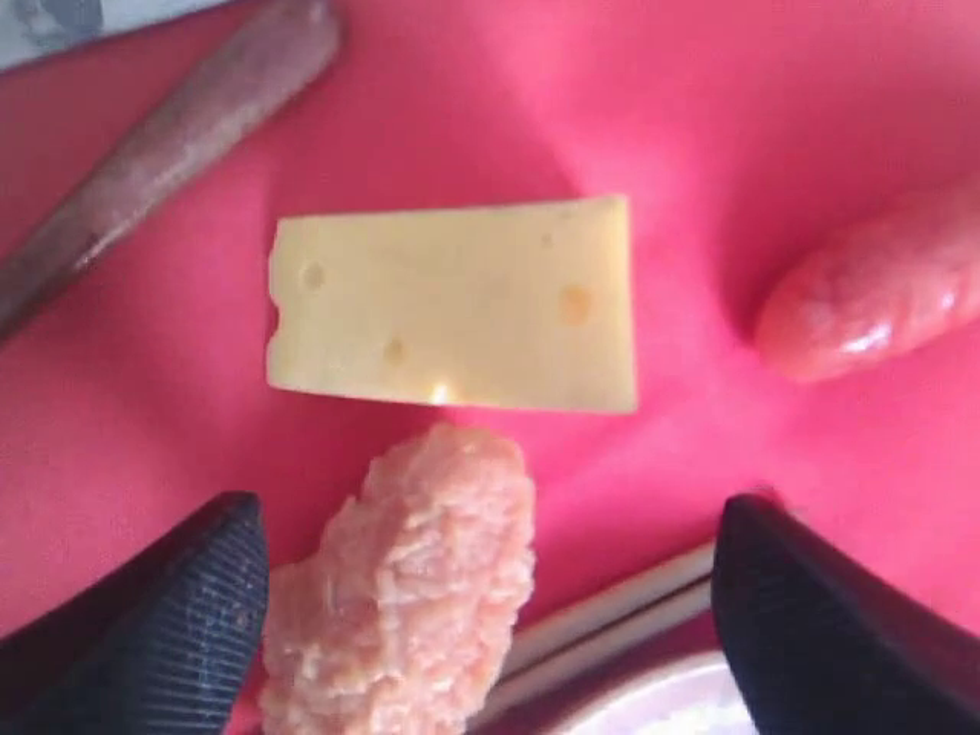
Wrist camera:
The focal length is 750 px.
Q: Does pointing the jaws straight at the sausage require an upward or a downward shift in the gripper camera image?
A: up
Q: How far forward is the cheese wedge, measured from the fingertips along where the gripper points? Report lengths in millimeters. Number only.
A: 14
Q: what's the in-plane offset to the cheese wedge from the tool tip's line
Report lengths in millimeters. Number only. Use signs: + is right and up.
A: (-7, 36)
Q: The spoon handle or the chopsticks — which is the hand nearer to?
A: chopsticks
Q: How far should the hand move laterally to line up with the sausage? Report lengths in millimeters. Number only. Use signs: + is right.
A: 71
